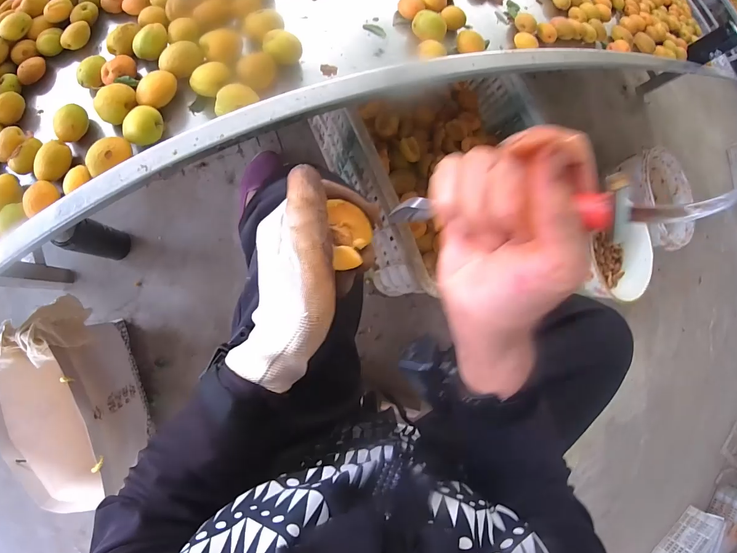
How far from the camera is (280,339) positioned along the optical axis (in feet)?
0.775

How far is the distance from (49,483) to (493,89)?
1.093m

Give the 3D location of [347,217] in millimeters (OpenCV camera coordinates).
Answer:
(-14, -40, 259)

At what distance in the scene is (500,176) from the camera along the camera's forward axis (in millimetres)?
170

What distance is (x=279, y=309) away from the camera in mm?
238

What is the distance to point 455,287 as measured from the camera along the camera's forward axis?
20.9 cm

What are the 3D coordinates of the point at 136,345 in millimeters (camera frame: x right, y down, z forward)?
(-477, 135, 671)

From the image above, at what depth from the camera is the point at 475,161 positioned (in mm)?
179

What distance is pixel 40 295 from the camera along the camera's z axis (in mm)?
613

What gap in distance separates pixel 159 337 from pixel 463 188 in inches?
27.28

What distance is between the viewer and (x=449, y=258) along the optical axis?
8.17 inches

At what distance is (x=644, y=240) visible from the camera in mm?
672

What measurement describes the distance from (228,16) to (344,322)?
1.244ft

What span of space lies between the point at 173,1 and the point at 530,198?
1.437ft

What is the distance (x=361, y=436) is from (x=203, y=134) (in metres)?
0.325

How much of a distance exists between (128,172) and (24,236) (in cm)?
13.1

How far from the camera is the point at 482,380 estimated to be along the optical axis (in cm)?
23.4

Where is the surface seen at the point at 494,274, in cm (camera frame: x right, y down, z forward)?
(6.4, -0.2, 18.4)
